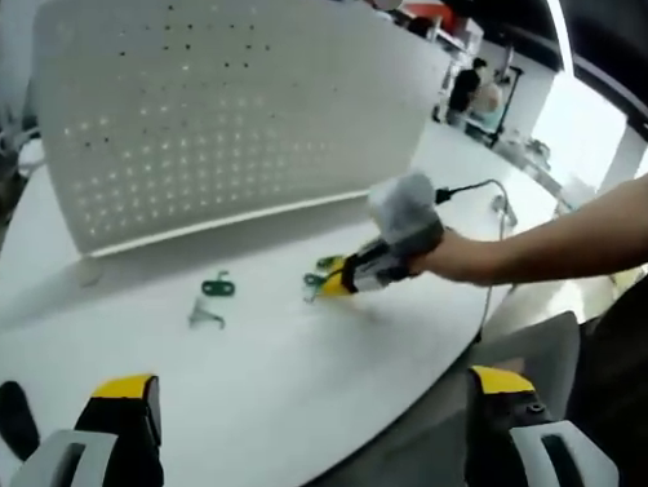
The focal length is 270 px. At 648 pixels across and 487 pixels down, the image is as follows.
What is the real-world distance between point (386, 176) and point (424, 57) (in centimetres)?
29.5

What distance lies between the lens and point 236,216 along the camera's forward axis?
0.446 metres

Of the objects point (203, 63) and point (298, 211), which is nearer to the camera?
point (203, 63)

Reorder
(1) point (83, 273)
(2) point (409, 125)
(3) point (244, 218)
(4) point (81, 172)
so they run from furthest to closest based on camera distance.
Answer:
(2) point (409, 125), (3) point (244, 218), (1) point (83, 273), (4) point (81, 172)

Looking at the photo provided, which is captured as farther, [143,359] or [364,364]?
[364,364]

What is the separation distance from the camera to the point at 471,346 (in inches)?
14.52

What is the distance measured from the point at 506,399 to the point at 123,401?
0.134 meters

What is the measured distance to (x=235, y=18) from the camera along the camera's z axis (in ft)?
0.759

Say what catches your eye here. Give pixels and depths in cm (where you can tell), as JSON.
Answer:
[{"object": "white perforated mounting plate", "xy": [216, 100], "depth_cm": 29.5}, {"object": "round white table", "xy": [280, 371], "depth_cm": 28.0}, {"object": "black cable", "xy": [447, 194]}]

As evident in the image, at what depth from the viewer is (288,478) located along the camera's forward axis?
19.1cm

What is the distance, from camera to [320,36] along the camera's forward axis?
30.8cm

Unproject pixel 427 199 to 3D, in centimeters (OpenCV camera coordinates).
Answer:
(9.8, -4.1, 24.2)

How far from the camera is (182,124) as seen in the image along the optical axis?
29.1 cm

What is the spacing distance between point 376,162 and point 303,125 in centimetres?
22.0

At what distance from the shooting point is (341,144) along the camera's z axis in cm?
47.5

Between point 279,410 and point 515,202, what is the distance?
3.762ft

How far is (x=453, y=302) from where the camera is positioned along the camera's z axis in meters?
0.423

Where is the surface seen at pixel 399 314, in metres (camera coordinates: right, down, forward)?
(0.111, 0.103, 0.381)
